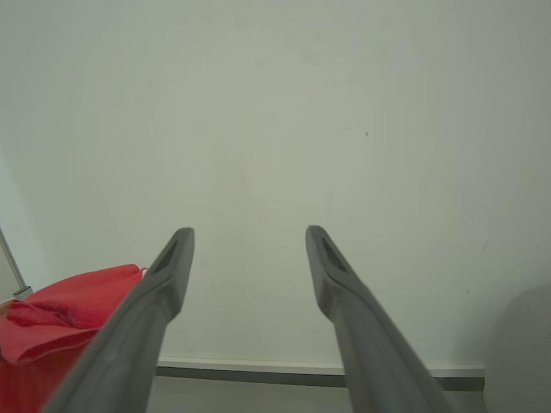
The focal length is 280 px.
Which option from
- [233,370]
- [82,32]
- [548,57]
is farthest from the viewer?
[233,370]

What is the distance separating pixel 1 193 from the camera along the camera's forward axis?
67.7 centimetres

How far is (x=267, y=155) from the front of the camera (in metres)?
0.554

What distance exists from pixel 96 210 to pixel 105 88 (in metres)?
0.297

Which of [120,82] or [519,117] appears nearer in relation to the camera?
[519,117]

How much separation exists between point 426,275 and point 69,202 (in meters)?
0.844

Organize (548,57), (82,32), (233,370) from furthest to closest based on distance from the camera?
1. (233,370)
2. (82,32)
3. (548,57)

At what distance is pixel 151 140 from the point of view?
0.596 metres

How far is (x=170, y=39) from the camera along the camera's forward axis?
52.1 centimetres

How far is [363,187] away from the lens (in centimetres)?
53.5

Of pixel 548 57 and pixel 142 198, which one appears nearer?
pixel 548 57

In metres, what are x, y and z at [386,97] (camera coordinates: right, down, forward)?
(0.187, -0.183, 0.482)

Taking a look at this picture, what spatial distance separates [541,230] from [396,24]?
1.387 feet

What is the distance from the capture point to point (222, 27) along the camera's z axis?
1.628 ft

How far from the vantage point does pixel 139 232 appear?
67.3 cm

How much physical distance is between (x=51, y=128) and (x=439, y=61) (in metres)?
0.822

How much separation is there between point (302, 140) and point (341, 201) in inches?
5.38

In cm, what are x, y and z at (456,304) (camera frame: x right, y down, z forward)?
(35.2, 19.1, 56.2)

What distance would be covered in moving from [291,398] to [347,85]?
0.708m

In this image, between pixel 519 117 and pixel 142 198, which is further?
pixel 142 198

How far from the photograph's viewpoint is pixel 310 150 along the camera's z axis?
53.5 cm

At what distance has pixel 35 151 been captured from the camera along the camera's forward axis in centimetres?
66.9

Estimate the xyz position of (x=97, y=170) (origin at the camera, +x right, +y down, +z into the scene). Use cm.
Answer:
(-42.5, -8.7, 64.7)
